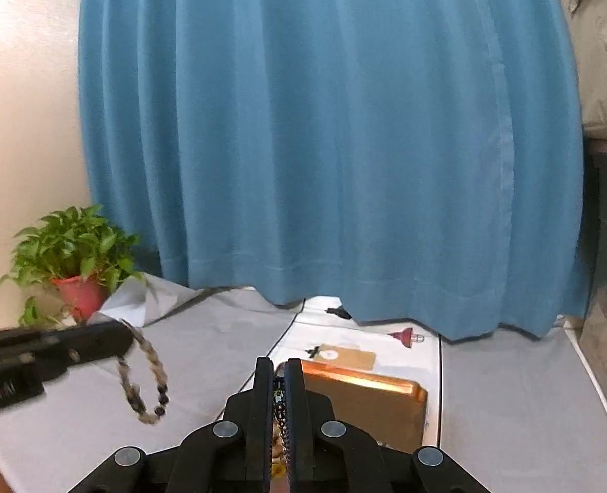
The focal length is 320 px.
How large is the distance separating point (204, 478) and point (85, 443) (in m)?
0.476

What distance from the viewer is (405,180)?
1.798ft

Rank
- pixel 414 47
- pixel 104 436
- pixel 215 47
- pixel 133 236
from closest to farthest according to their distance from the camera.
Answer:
pixel 104 436, pixel 414 47, pixel 215 47, pixel 133 236

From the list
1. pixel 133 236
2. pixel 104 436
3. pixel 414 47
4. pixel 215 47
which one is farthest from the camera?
pixel 133 236

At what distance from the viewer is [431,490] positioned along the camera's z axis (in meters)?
0.050

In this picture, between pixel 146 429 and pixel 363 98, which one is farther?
pixel 363 98

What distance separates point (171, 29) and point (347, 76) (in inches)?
19.51

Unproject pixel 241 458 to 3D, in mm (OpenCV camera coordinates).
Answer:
(-15, 53, 65)

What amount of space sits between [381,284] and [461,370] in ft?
0.758

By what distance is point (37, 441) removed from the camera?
29.7 centimetres

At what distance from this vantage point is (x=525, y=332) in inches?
22.35

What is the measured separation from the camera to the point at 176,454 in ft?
0.198

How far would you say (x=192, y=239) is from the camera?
29.12 inches

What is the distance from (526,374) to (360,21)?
70.9 cm

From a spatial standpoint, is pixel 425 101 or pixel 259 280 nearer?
pixel 425 101

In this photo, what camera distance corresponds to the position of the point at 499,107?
0.422 m

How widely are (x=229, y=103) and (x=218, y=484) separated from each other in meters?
0.754

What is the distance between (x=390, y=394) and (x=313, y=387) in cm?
12.8

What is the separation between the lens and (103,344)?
139 millimetres

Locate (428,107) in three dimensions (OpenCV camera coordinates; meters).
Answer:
(0.220, -0.246, 0.485)

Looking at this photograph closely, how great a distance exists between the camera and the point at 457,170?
1.583 feet

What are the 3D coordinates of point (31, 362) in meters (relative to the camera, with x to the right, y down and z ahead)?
(-0.111, 0.044, 0.086)

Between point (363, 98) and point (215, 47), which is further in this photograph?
point (215, 47)
